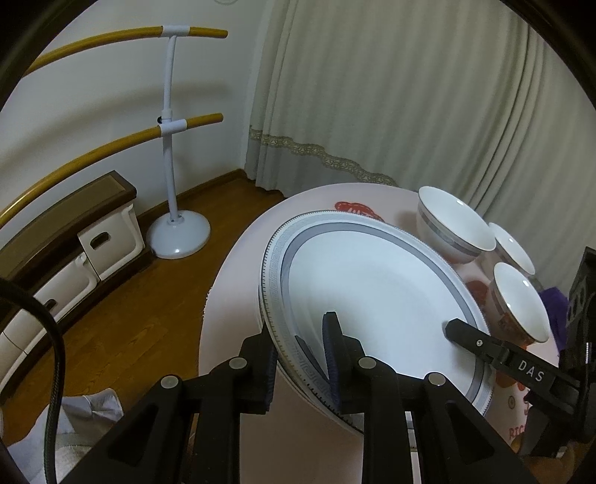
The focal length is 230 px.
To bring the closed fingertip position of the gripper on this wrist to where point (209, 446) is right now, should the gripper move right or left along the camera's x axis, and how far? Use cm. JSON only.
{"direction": "left", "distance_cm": 2.1}

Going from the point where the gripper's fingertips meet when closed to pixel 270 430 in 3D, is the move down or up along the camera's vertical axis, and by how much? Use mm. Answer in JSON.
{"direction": "down", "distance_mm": 91}

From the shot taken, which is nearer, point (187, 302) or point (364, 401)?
point (364, 401)

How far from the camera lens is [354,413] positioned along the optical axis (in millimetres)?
66

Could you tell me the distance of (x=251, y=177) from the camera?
1779 millimetres

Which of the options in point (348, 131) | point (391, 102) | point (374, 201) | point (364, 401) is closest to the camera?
point (364, 401)

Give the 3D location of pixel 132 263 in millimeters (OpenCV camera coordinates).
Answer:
(-847, 43, 1040)

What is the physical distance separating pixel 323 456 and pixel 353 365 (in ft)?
0.40

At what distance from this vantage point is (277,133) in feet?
4.67

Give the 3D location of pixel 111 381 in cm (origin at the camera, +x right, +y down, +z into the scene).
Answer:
(-78.0, 53.9, 68.1)

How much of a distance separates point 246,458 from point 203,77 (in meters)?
1.59

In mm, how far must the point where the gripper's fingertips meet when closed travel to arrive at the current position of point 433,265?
134

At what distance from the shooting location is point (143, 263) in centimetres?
110.3

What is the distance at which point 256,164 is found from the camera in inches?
66.31

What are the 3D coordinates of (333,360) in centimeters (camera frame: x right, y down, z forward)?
(1.4, 3.8, 8.0)

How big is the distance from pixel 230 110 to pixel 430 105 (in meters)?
1.24

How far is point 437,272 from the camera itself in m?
0.18

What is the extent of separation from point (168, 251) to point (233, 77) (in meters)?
1.17

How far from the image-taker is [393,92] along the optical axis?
908 mm

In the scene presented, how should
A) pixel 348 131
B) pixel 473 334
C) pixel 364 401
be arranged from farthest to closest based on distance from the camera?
pixel 348 131
pixel 473 334
pixel 364 401

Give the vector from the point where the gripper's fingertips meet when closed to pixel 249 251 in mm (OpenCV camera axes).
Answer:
(-49, -39, 121)

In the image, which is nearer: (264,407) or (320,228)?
(264,407)

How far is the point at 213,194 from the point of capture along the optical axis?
162.0 cm

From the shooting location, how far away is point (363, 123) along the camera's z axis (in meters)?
1.11

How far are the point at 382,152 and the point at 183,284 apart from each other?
1.25m

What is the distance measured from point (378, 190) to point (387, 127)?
84.7cm

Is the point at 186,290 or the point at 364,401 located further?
the point at 186,290
